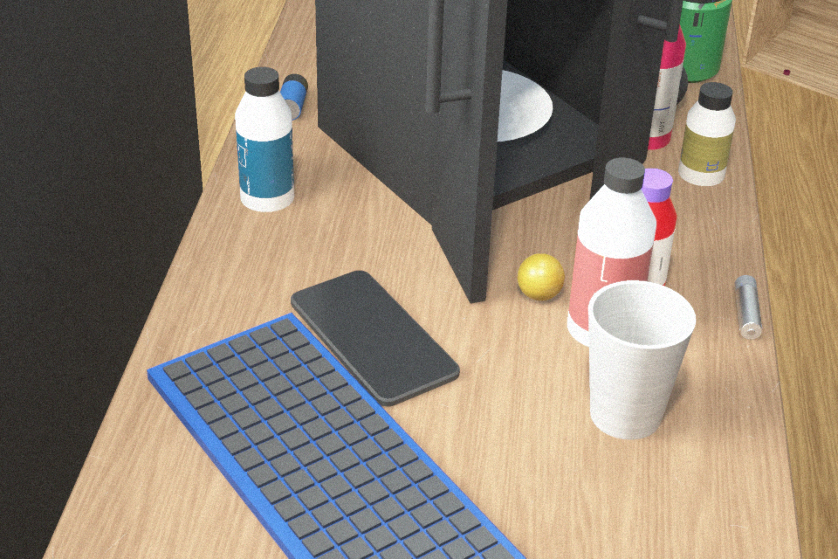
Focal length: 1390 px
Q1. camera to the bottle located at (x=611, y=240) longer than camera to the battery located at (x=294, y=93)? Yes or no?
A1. No

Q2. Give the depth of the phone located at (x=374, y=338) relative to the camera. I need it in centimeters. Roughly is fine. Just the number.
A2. 112

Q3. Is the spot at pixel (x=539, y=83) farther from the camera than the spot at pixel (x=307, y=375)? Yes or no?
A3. Yes

